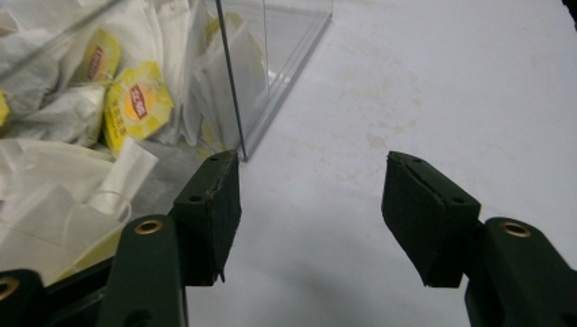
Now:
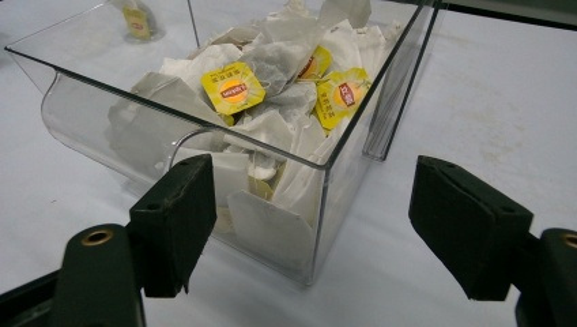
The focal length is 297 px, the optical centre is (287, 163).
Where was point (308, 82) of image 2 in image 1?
[92, 87]
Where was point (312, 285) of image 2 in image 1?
out of view
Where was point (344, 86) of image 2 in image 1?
[136, 89]
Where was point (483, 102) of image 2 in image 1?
[380, 73]
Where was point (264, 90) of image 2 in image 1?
[8, 107]
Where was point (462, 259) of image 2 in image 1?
on the gripper
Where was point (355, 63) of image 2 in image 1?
[151, 54]
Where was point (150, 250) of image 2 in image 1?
on the gripper
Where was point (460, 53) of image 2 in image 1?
[364, 15]
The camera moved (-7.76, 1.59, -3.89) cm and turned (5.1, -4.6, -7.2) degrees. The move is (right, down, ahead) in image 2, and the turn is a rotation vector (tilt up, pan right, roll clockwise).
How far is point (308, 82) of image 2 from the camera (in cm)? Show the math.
In image 1: (92, 87)
Lens distortion: small
Corrected for the turn = (92, 87) rotated by (-5.1, 4.6, 7.2) degrees = (137, 97)
Shift in x = 137 - 308 = -171 px
Pixels from centre = 137 - 287 = -150 px
Depth = (focal length * move right - pixels from centre * move ahead) / shift = (297 * (-7.76) - (-150) * (-3.89)) / (-171) = (-2304.72 - 583.5) / (-171) = -2888.22 / (-171) = 16.9 cm
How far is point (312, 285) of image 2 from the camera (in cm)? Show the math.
In image 1: out of view, so can't triangulate
Estimated depth ~ 15.2 cm
